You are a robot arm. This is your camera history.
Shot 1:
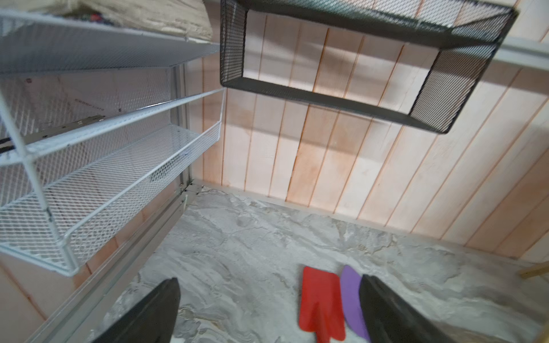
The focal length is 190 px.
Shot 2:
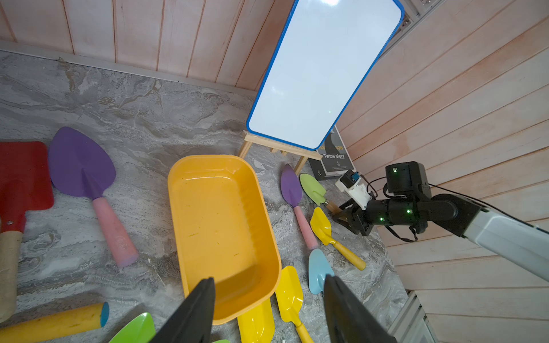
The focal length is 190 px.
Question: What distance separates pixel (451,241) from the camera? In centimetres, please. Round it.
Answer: 57cm

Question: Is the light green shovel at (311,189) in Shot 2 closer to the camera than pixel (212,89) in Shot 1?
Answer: no

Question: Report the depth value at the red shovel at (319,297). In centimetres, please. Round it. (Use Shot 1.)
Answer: 31cm

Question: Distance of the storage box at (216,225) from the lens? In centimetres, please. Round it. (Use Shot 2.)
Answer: 37cm

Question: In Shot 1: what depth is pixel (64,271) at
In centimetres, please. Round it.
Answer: 16cm

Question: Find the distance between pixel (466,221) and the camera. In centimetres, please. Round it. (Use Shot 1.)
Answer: 48cm

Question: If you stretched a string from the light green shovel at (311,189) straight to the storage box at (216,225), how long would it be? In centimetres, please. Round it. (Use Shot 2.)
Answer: 30cm

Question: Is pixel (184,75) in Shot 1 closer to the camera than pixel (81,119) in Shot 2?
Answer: no

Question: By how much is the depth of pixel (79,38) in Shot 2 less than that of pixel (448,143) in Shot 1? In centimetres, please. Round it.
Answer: 6cm

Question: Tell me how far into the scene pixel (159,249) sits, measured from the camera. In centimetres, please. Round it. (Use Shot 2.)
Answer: 31cm

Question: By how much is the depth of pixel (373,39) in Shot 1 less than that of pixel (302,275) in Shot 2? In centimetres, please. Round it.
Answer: 9cm

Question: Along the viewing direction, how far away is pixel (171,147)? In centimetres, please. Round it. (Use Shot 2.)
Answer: 38cm

